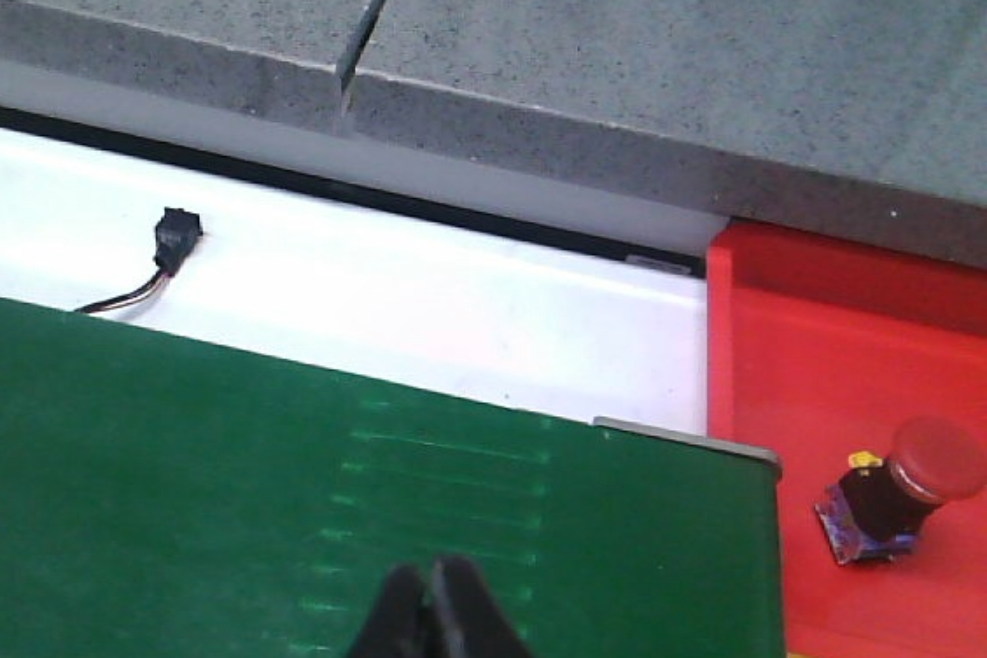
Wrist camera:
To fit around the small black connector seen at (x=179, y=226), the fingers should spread 23 mm.
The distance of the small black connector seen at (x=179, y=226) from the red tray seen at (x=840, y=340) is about 379 mm.
